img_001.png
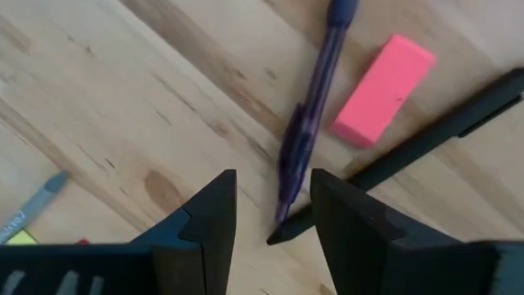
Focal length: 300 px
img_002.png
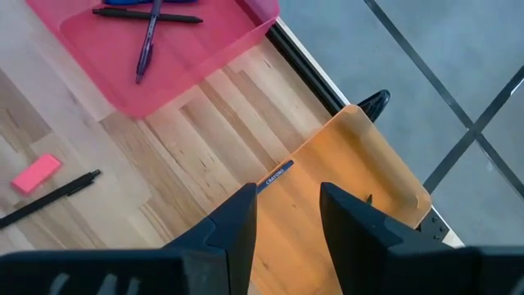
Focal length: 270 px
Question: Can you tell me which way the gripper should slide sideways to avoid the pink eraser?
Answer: right

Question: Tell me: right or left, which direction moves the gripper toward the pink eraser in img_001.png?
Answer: right

